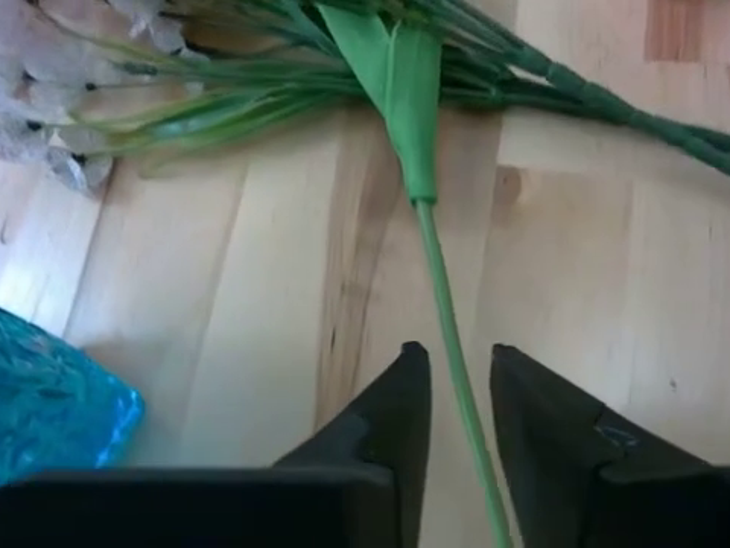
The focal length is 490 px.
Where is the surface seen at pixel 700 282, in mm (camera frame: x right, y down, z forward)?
(99, 2, 135)

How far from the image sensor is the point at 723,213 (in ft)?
0.453

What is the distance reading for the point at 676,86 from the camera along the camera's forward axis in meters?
0.151

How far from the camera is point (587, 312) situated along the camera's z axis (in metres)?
0.141

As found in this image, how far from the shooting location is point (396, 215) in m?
0.163

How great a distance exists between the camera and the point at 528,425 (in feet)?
0.242

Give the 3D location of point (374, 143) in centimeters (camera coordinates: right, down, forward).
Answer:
(0.4, -4.5, 17.1)

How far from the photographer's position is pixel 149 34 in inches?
7.51

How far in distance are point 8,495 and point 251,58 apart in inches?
6.92

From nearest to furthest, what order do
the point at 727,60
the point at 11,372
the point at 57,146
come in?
the point at 11,372
the point at 727,60
the point at 57,146

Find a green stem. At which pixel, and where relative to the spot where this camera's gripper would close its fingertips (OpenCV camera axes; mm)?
[441, 305], offset (2, -11, 41)

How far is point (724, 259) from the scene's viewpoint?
0.442 feet

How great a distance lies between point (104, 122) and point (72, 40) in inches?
1.30

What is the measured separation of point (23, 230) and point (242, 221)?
0.288 ft

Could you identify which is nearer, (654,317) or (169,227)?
(654,317)

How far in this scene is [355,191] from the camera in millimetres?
169

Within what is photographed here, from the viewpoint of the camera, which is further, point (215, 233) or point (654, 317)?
point (215, 233)

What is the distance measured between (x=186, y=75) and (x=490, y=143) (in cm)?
11.3
